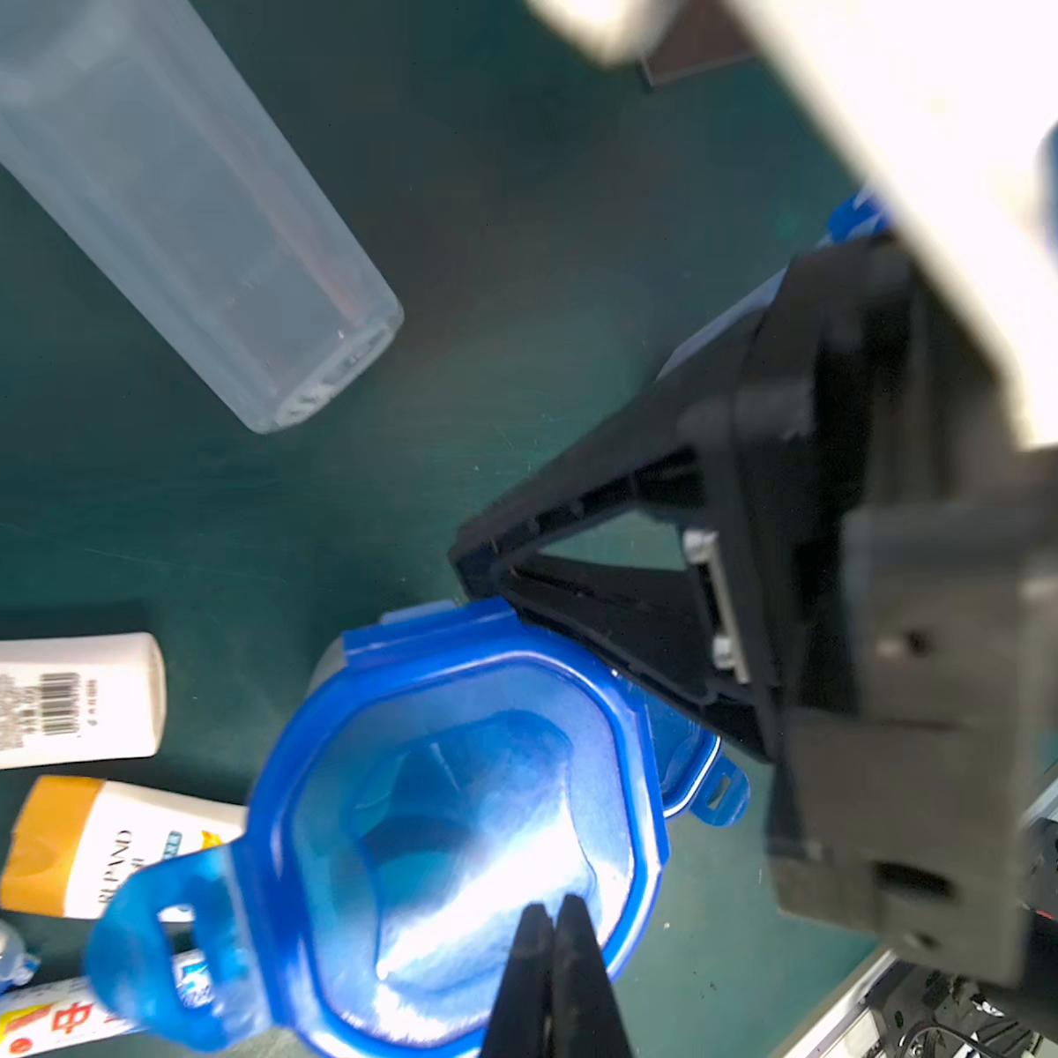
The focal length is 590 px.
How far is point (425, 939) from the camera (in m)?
0.111
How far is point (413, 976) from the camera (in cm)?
11.0
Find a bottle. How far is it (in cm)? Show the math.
Position in the image: (102, 93)
Endpoints: (64, 228), (228, 59)
Apparent span = sqrt((228 - 64)**2 + (228 - 59)**2) = 235 px
Physical span ~ 6.6 cm
Depth = focal length * physical span / apparent span = 590 * 6.6 / 235 = 16.6 cm
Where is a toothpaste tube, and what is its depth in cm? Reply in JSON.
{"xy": [38, 1019], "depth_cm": 18.9}
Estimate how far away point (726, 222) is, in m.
0.320
